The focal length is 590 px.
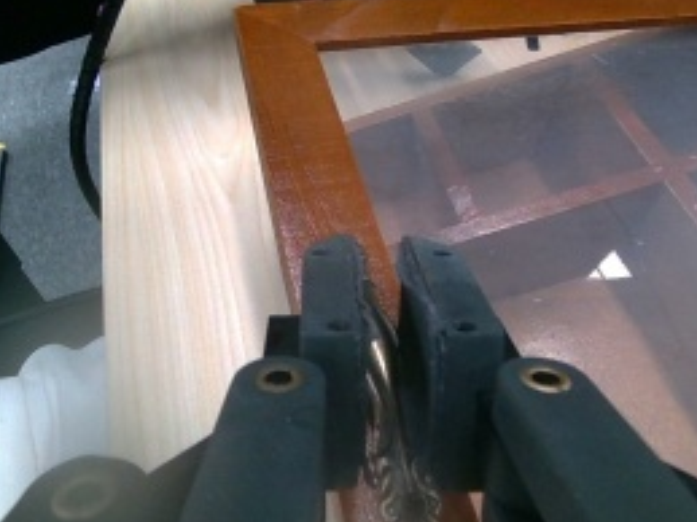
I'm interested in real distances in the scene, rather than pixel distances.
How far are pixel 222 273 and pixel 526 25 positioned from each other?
0.166 metres

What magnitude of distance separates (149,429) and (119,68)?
0.247m

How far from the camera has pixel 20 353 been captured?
1.448 ft

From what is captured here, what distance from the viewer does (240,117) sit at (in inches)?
12.81

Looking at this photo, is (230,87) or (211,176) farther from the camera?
(230,87)

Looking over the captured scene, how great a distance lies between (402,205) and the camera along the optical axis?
18.4 centimetres

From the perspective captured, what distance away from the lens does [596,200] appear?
7.53 inches

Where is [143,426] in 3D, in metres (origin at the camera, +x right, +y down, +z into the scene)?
(-0.084, 0.068, 0.237)

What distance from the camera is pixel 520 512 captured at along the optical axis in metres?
0.073

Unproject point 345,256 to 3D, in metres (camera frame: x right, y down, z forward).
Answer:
(-0.001, -0.001, 0.101)

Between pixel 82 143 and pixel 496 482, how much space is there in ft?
1.353

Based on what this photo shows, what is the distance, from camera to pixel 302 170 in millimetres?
170

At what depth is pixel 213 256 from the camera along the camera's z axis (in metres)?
0.277

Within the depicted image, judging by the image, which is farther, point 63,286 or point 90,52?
point 63,286

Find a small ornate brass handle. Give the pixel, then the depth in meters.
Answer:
(391,474), 0.094 meters

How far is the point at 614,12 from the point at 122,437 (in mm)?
264

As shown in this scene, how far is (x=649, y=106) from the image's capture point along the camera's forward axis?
0.215m

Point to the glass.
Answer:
[617, 197]

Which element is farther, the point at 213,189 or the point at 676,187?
the point at 213,189
